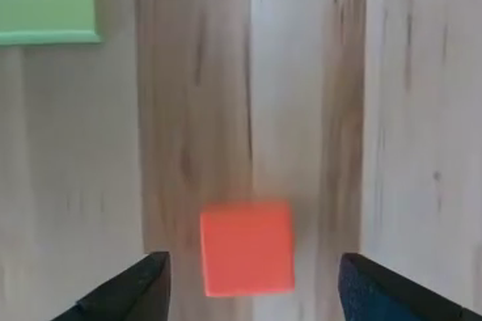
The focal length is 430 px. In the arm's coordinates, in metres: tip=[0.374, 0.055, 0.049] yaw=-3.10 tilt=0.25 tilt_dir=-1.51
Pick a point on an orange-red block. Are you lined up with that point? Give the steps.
Orange-red block: pixel (245, 228)
Spot straight below the gripper: (254, 246)
Gap right in the picture: about -0.004 m
Gap up in the picture: about 0.006 m
Picture right, in the arm's axes = (cos(yaw), sin(yaw)) = (cos(-3.10), sin(-3.10)) = (-0.999, -0.042)
Picture up, in the arm's axes = (-sin(yaw), cos(yaw)) = (0.042, -0.999)
Move = gap right * picture right + gap up * picture up = -0.004 * (-0.999, -0.042) + 0.006 * (0.042, -0.999) = (0.004, -0.006) m
New position = tip + move = (0.374, 0.055) + (0.004, -0.006) = (0.378, 0.049) m
Length of the move = sqrt(0.004^2 + (-0.006)^2) = 0.007 m
Lined up (within 0.02 m)? 0.007 < 0.02, so yes
